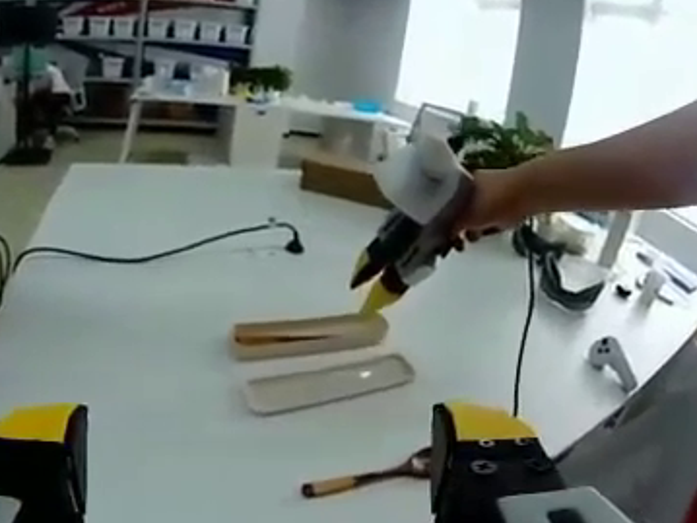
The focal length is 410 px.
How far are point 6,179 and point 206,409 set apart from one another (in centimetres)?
394.0

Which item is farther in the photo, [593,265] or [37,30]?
[37,30]

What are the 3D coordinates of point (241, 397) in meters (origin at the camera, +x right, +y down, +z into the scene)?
(-0.122, 0.165, 0.462)

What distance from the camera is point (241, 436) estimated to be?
1.344 feet

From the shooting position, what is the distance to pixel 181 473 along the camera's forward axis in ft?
1.132

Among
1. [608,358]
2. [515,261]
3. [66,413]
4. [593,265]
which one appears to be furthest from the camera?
[593,265]

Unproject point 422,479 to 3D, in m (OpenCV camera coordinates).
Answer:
(0.090, 0.240, 0.406)

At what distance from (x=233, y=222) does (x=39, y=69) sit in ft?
13.657

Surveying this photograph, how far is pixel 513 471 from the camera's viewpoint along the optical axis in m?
0.081

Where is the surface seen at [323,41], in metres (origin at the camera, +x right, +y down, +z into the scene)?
(-0.291, -3.354, 5.670)

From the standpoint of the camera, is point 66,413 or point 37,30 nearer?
point 66,413

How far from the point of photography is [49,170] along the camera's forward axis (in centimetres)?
317.8

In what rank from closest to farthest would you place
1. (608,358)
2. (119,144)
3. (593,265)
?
(608,358)
(593,265)
(119,144)

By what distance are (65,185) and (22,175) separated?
10.440 ft

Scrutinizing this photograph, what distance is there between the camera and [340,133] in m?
3.785

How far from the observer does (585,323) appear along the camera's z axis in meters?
0.797

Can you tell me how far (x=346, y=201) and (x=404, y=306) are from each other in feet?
1.772

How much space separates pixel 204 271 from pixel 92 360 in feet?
0.952

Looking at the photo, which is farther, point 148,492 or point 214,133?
point 214,133

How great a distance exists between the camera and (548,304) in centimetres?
84.9

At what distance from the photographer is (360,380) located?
536 millimetres

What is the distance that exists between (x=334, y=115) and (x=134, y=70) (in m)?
3.470

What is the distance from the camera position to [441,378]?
0.573 metres
